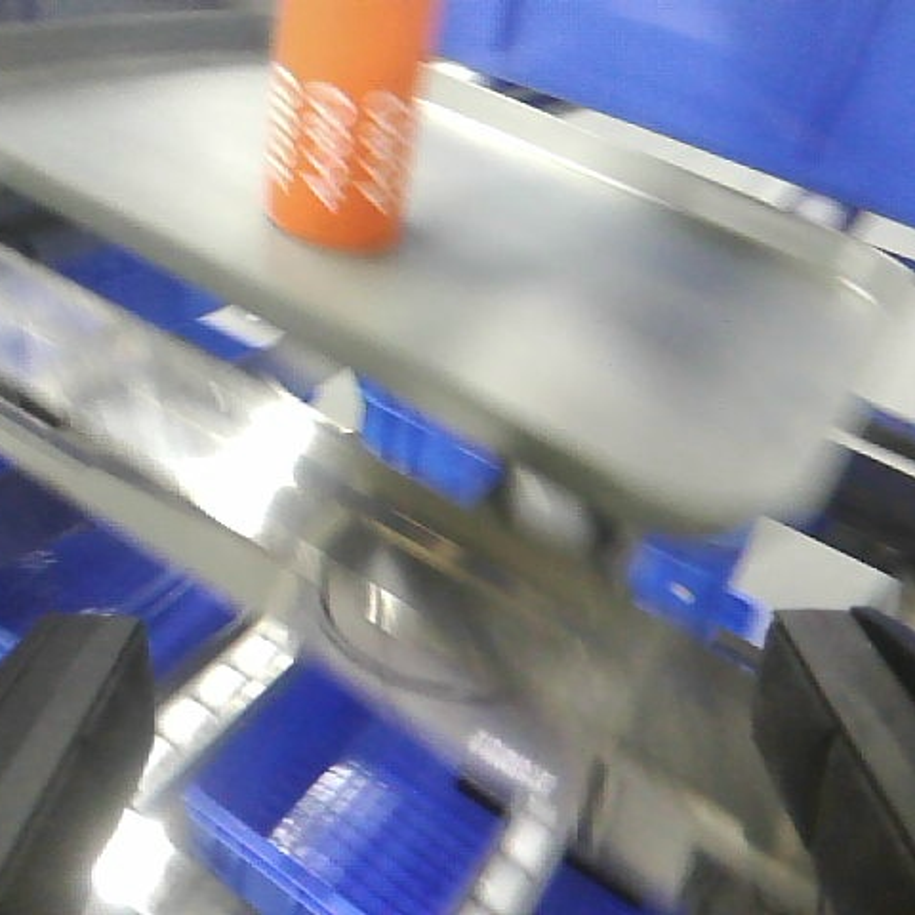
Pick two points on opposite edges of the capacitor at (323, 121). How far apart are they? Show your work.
True span ≈ 4.5 cm
Opposite edges: (270, 118), (414, 128)
Span in the image = sqrt((414 - 270)^2 + (128 - 118)^2) = 144 px
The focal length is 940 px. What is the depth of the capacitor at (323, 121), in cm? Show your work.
Depth = focal length * true span / span in the image = 940 * 4.5 / 144 = 29.4 cm
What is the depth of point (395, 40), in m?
0.281
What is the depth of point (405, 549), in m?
0.224
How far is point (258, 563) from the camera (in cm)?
22.3
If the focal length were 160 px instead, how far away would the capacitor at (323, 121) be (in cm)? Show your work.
Depth = focal length * true span / span in the image = 160 * 4.5 / 144 = 5.0 cm
